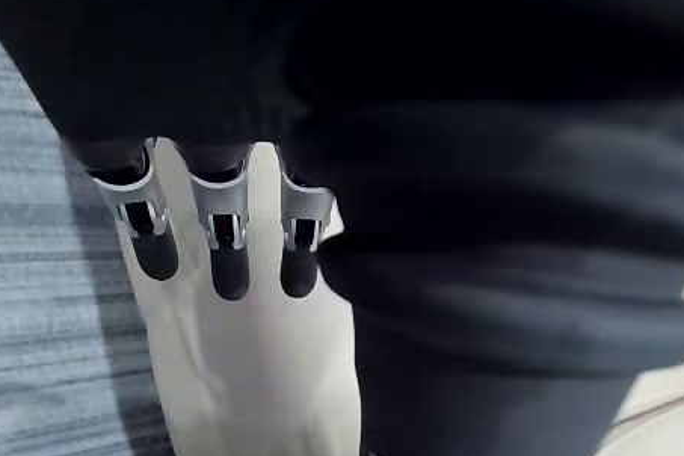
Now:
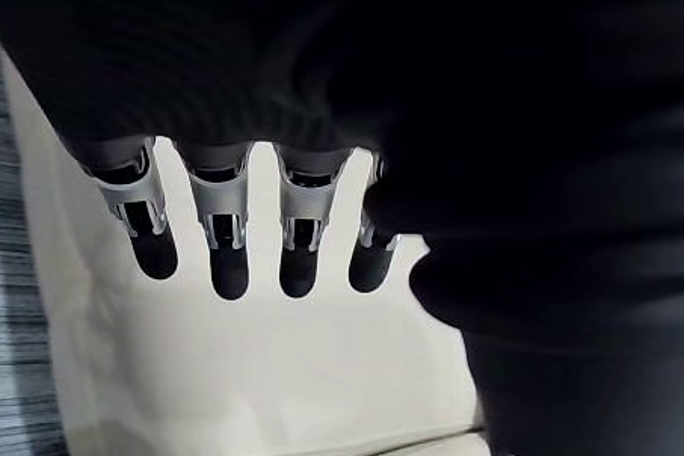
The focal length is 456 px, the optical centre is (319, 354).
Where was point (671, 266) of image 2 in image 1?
on the gripper
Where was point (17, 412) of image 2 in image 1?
[120, 427]
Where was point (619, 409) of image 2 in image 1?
on the gripper
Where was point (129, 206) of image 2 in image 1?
on the gripper
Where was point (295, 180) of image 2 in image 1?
on the gripper
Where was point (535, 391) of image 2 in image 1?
on the gripper
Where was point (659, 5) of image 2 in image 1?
on the gripper
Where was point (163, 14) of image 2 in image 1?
on the gripper
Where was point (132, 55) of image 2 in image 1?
on the gripper
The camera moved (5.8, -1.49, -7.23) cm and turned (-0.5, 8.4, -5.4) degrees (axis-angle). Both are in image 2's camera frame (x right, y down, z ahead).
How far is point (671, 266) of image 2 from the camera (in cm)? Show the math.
In image 1: it moves with the camera, so can't triangulate
Depth ≈ 4.8 cm
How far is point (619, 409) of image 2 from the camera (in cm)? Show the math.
In image 1: it moves with the camera, so can't triangulate
Depth ≈ 5.6 cm
